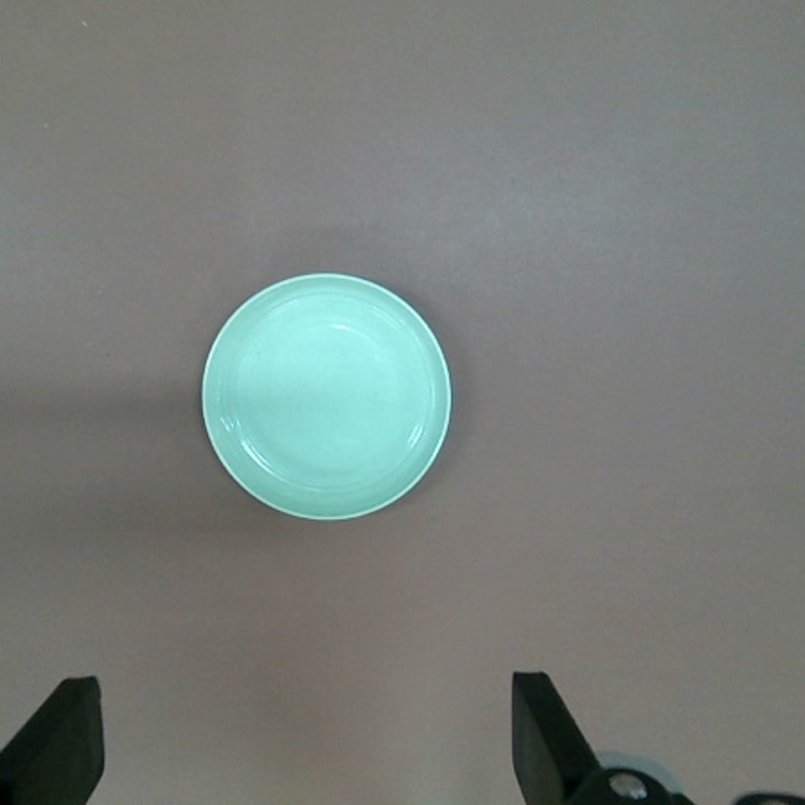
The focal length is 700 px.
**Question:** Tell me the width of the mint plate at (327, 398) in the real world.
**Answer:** Probably around 19.8 centimeters.

